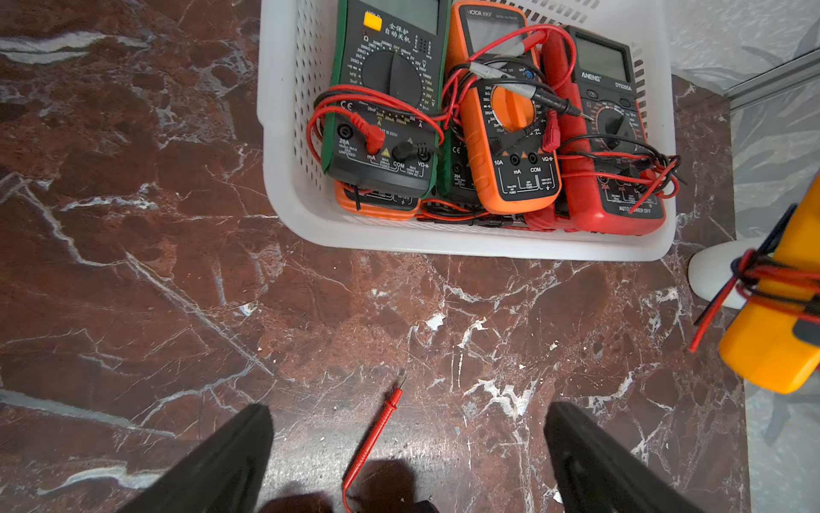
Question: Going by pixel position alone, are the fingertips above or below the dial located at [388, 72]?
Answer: Below

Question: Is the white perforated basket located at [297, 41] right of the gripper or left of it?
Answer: Left

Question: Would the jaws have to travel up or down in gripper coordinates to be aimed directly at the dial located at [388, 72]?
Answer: Up

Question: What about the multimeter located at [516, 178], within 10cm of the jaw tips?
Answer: No

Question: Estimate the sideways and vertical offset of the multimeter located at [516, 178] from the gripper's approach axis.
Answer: 9.0cm right, 3.4cm up

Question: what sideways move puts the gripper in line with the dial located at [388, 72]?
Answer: 1.3cm left

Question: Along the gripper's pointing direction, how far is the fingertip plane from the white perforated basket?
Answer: Approx. 15.0cm

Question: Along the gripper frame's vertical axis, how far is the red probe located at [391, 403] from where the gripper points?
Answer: 14.6cm down

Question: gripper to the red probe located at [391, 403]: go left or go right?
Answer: Left

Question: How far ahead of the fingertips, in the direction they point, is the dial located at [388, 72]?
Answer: Approx. 17.0cm

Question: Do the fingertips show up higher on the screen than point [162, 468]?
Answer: Yes

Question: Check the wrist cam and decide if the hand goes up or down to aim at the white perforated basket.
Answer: Up

